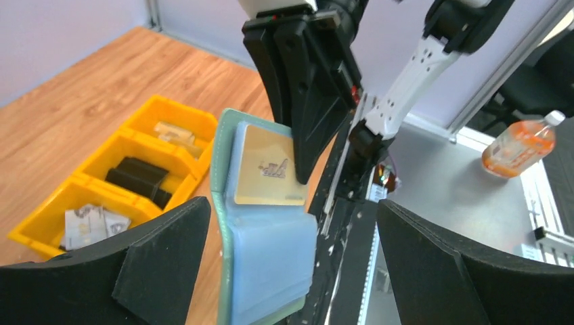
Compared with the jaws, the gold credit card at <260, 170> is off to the left.
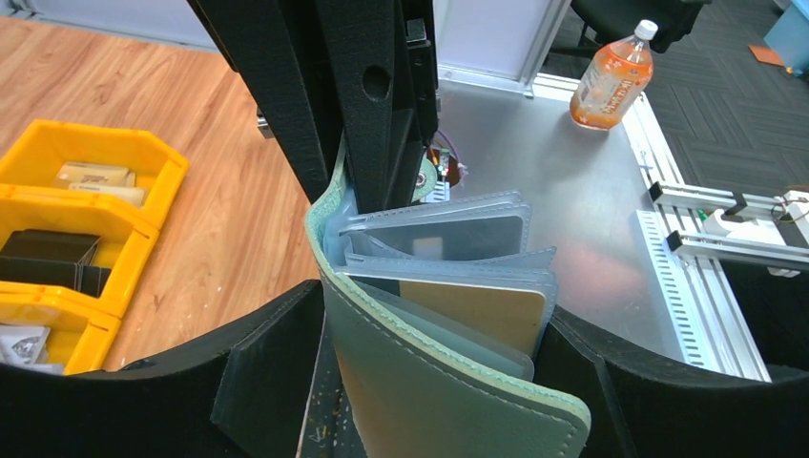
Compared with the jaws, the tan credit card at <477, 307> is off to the right.
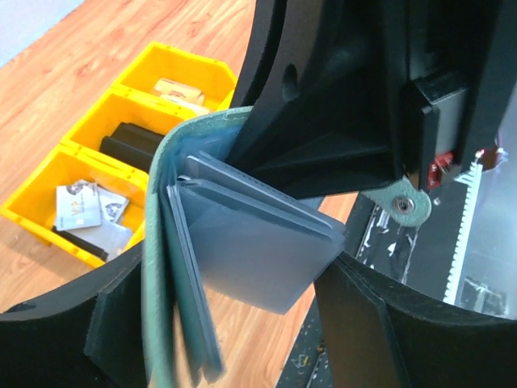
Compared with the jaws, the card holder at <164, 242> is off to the left.
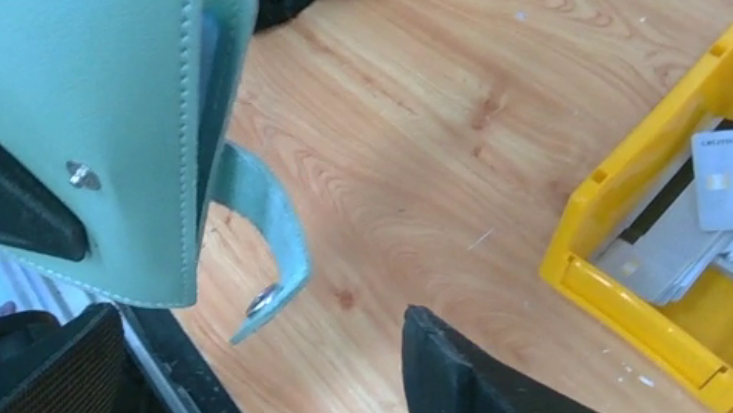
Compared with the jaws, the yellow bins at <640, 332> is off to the right.
